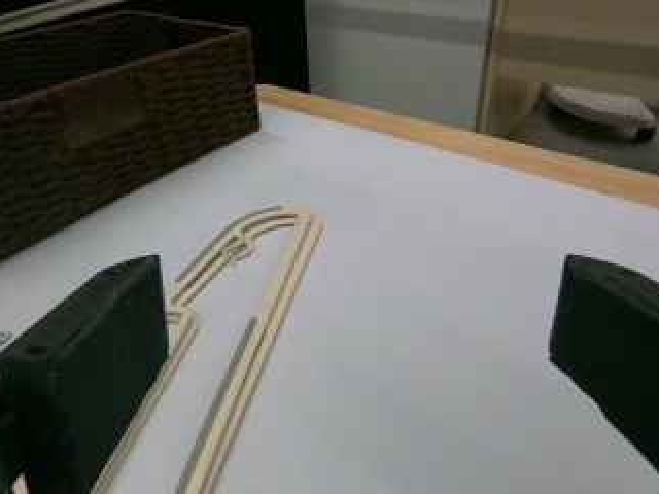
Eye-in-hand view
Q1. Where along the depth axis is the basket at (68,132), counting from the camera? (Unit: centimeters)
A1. The estimated depth of the basket at (68,132) from the camera is 38.8 centimeters.

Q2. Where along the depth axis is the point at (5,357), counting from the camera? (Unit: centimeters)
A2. The estimated depth of the point at (5,357) from the camera is 5.9 centimeters.

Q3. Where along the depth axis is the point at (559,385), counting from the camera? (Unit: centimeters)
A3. The estimated depth of the point at (559,385) from the camera is 26.1 centimeters.

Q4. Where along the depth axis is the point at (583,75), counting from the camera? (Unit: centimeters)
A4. The estimated depth of the point at (583,75) from the camera is 127.6 centimeters.

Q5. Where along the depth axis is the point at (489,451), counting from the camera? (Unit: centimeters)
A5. The estimated depth of the point at (489,451) from the camera is 23.5 centimeters.

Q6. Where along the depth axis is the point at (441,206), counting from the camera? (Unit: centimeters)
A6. The estimated depth of the point at (441,206) from the camera is 40.7 centimeters.

